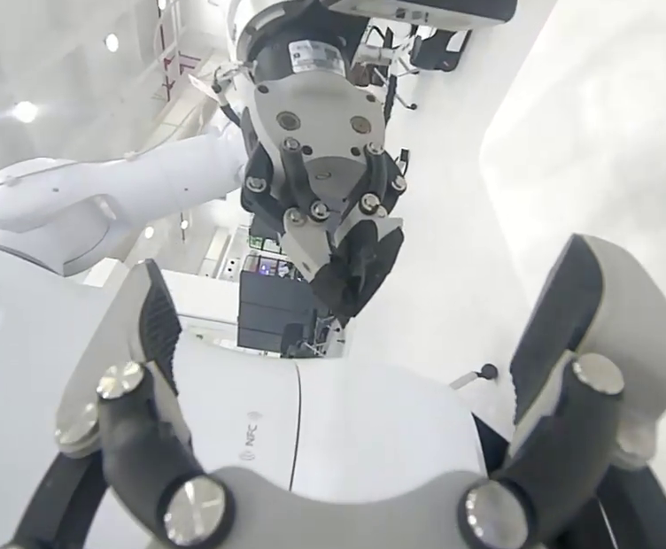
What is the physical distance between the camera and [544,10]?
1717 millimetres

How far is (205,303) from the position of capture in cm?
478.2

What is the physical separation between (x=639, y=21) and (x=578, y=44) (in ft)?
0.259

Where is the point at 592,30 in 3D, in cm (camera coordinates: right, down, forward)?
(26.9, -25.4, 37.1)

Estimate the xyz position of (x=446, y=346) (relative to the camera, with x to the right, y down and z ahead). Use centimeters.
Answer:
(65.2, 39.2, 226.3)

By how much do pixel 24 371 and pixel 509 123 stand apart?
0.583 m

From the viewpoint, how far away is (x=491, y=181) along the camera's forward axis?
0.530 metres

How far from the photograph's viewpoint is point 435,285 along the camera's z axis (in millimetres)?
2587

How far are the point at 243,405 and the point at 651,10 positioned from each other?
492 mm

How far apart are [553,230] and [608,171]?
0.255 ft

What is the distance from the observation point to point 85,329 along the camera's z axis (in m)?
0.366

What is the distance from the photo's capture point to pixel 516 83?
49.8 cm

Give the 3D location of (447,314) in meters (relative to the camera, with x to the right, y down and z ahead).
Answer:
(0.675, 0.218, 2.309)

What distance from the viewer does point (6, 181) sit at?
1.456 feet

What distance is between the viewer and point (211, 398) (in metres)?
0.361

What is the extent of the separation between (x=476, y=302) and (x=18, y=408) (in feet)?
6.351

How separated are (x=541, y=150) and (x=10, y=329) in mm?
538

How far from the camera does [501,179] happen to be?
19.86 inches
